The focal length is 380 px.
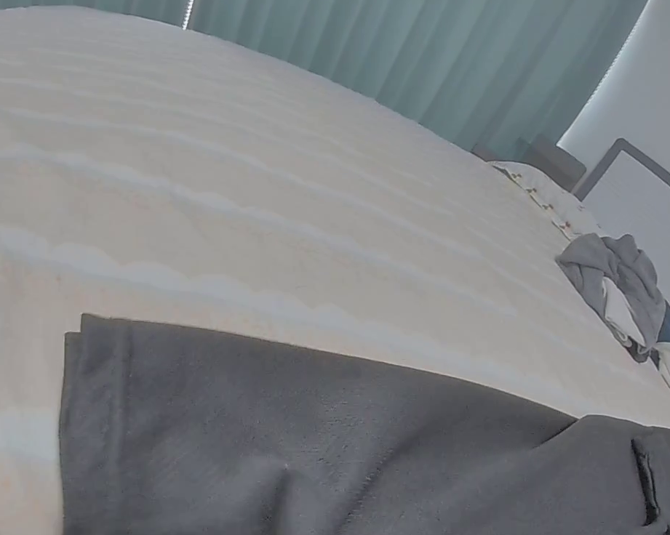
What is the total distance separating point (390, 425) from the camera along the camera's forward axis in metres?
0.16

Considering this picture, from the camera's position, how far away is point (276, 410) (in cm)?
13.4

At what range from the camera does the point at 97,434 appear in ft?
0.28

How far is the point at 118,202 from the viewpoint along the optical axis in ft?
0.54

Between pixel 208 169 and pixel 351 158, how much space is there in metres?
0.22

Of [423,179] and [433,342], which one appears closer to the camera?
[433,342]

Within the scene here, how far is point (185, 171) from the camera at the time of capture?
0.22 m

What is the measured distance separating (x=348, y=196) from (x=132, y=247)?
0.684 feet

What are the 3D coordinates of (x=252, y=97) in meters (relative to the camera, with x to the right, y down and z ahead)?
(-0.091, -0.221, 0.480)

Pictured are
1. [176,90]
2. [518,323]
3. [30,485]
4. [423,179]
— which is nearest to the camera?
[30,485]

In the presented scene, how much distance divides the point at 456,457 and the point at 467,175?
0.80m

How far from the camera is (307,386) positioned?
0.15m

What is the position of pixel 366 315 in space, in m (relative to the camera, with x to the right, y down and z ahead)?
(0.016, 0.023, 0.198)

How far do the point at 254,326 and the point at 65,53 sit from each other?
453 millimetres

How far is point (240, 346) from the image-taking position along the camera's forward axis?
0.470 ft

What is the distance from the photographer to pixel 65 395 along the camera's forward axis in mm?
82

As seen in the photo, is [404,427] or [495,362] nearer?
[404,427]

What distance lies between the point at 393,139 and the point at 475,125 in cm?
128.6

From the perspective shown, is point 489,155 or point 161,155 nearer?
point 161,155

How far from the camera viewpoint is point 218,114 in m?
0.35

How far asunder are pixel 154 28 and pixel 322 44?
78.3 centimetres

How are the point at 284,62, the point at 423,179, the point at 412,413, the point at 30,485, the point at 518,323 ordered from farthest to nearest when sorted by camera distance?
the point at 284,62, the point at 423,179, the point at 518,323, the point at 412,413, the point at 30,485

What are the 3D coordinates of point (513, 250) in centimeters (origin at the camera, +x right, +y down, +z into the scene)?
(24.7, -3.2, 54.4)
